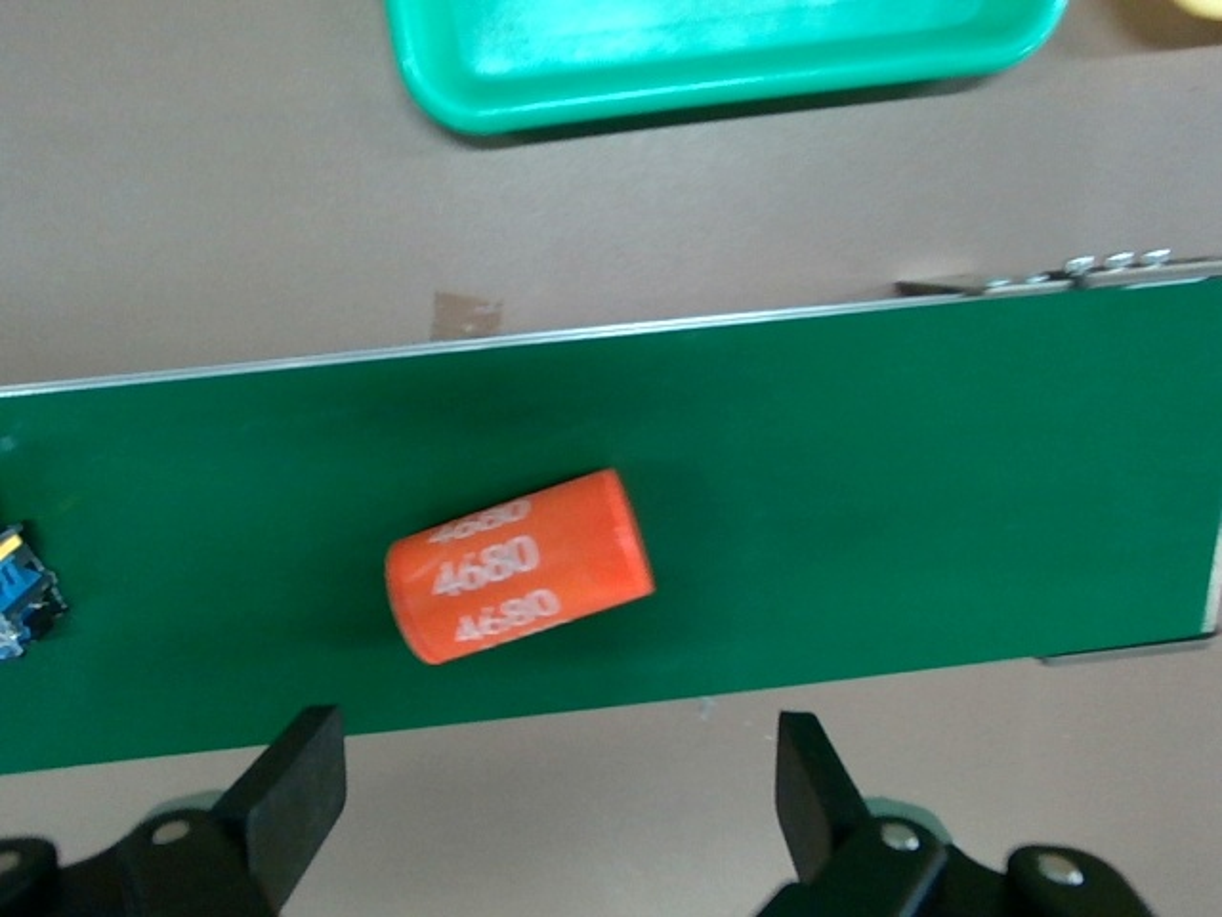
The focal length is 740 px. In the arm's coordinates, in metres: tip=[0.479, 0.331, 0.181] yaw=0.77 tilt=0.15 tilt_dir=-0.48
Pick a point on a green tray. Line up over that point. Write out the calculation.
Green tray: at (489, 65)
Spot straight below the gripper: (568, 585)
Offset right in the image ~ -0.027 m
Offset up in the image ~ 0.177 m
Image right, in the arm's axes = (cos(yaw), sin(yaw)) = (cos(0.77), sin(0.77)) = (0.718, 0.696)
Image up, in the arm's axes = (-sin(yaw), cos(yaw)) = (-0.696, 0.718)
Move = offset right * image right + offset up * image up = -0.027 * (0.718, 0.696) + 0.177 * (-0.696, 0.718) = (-0.143, 0.108) m
Target = tip + move = (0.479, 0.331) + (-0.143, 0.108) = (0.336, 0.439) m
Distance to move = sqrt((-0.143)**2 + 0.108**2) = 0.179 m
Lined up before moving (within 0.02 m)? 0.179 >= 0.02, so no
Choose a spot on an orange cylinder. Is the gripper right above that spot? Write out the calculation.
Orange cylinder: at (520, 568)
Spot straight below the gripper: (568, 585)
Offset right in the image ~ -0.016 m
Offset up in the image ~ 0.005 m
Image right, in the arm's axes = (cos(yaw), sin(yaw)) = (cos(0.77), sin(0.77)) = (0.718, 0.696)
Image up, in the arm's axes = (-sin(yaw), cos(yaw)) = (-0.696, 0.718)
Move = offset right * image right + offset up * image up = -0.016 * (0.718, 0.696) + 0.005 * (-0.696, 0.718) = (-0.015, -0.008) m
Target = tip + move = (0.479, 0.331) + (-0.015, -0.008) = (0.464, 0.323) m
Distance to move = sqrt((-0.015)**2 + (-0.008)**2) = 0.017 m
Lined up (within 0.02 m)? 0.017 < 0.02, so yes
